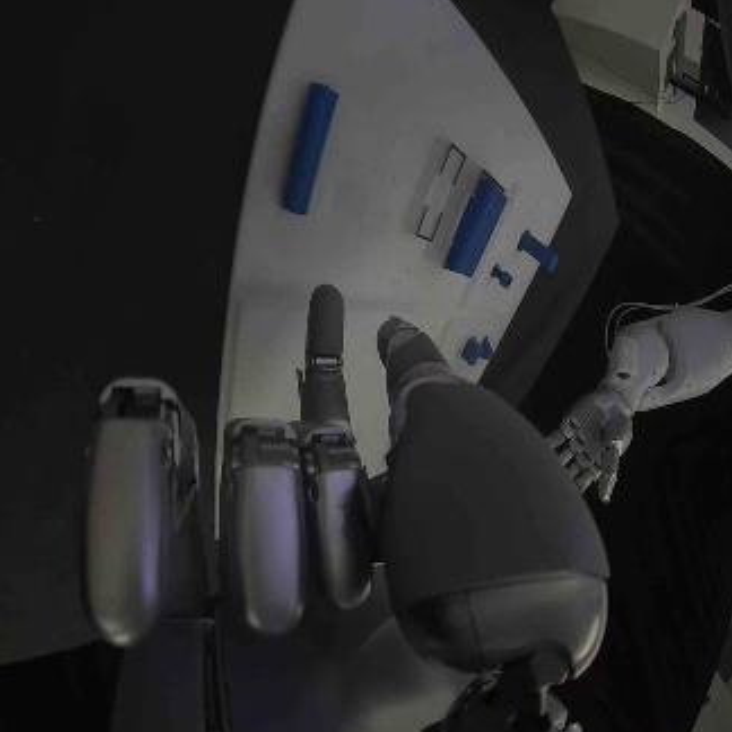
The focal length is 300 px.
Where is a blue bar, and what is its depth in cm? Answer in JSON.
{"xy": [319, 109], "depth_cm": 11.6}
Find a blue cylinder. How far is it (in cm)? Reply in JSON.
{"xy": [529, 245], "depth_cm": 28.9}
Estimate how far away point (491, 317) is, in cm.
35.8
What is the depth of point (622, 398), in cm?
37.1
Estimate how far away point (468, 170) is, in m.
0.19
